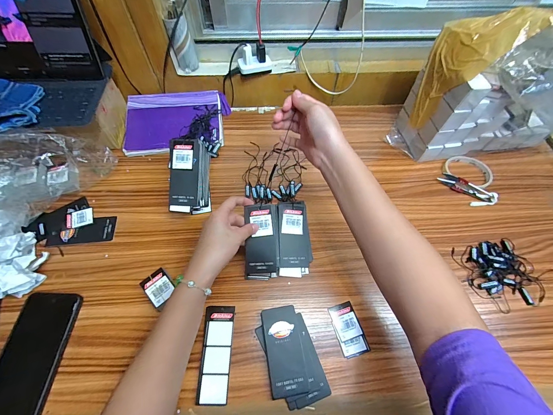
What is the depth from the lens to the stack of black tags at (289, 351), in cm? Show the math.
Edges: (270, 308), (306, 406)
Actual size across the view ~ 14.7 cm
Size in pixels = sqrt((306 - 270)**2 + (406 - 308)**2) = 104 px
Focal length ~ 260 px
Distance from the camera = focal length * actual size / size in pixels = 260 * 14.7 / 104 = 36.8 cm
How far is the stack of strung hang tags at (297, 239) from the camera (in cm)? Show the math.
Edges: (294, 201), (296, 277)
Actual size across the view ~ 12.9 cm
Size in pixels = sqrt((296 - 294)**2 + (277 - 201)**2) = 76 px
Distance from the camera = focal length * actual size / size in pixels = 260 * 12.9 / 76 = 44.1 cm
